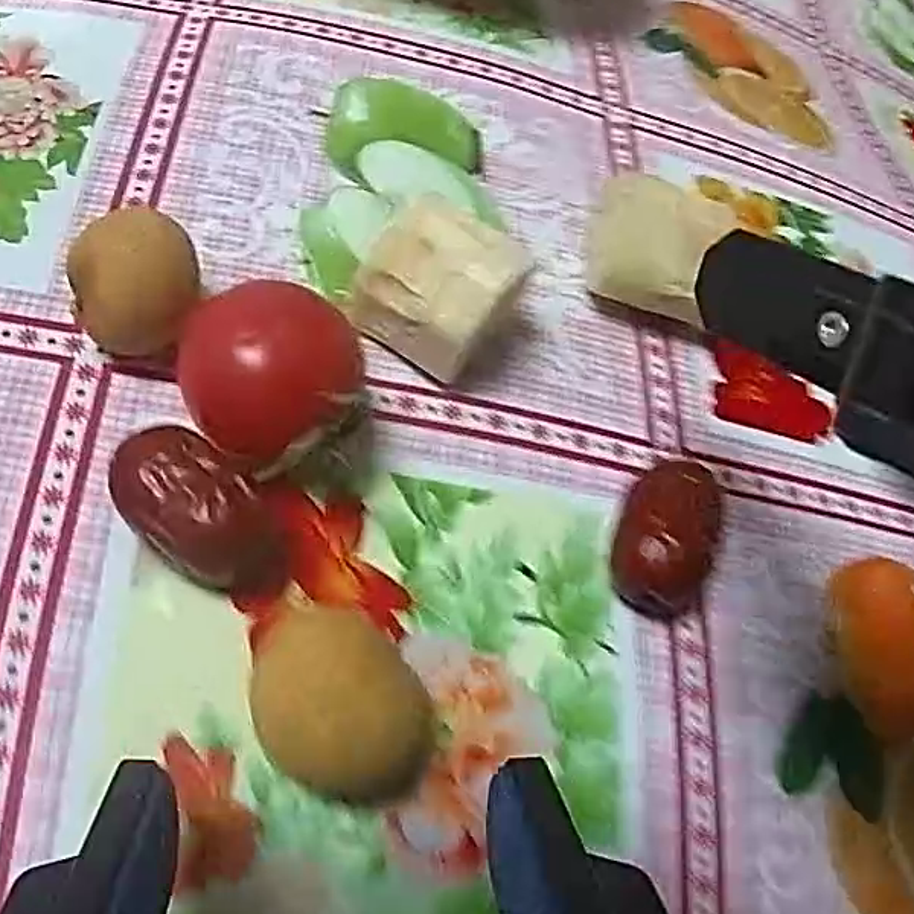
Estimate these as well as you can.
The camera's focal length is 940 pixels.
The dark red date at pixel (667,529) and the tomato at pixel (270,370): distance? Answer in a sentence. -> As the crow flies, the dark red date at pixel (667,529) to the tomato at pixel (270,370) is 3 inches.
